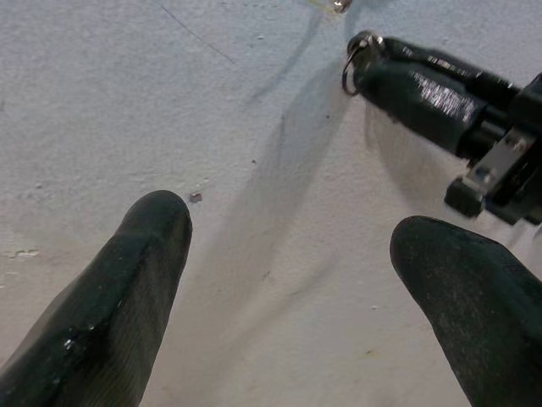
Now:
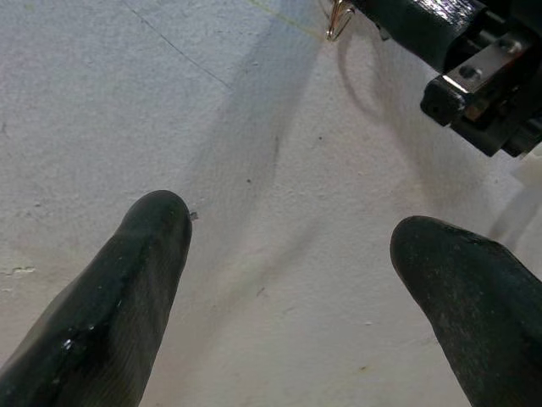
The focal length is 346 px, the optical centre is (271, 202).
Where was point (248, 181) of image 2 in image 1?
[253, 161]
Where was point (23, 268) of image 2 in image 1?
[26, 251]
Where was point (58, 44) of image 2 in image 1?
[56, 17]
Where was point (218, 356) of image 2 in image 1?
[223, 340]
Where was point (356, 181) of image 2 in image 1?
[363, 162]
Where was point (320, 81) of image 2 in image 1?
[327, 57]
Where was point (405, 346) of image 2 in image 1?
[411, 330]
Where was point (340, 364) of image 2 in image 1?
[346, 348]
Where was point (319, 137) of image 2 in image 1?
[327, 116]
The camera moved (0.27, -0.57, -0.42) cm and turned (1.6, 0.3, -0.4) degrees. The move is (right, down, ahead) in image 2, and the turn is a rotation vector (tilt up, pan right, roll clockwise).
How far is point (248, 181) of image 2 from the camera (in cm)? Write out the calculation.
Same point in image 1: (253, 161)
Lens distortion: small
Corrected for the turn = (253, 161) rotated by (-1.6, -0.3, 0.4) degrees = (251, 171)
Parallax in y = 171 − 181 = -10 px
Pixels from centre = 171 − 202 = -31 px
Depth = (focal length × move down − pixels from centre × move ahead) ÷ parallax = (346 × (-0.57) − (-31) × (-0.42)) ÷ (-10) = (-197.22 − 13.02) ÷ (-10) = -210.24 ÷ (-10) = 21.0 cm
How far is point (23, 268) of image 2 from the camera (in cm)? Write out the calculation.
Same point in image 1: (26, 251)
Lens distortion: small
Corrected for the turn = (26, 251) rotated by (-1.6, -0.3, 0.4) degrees = (22, 259)
Parallax in y = 259 − 268 = -9 px, too small to triangulate
Depth ≈ 20.7 cm
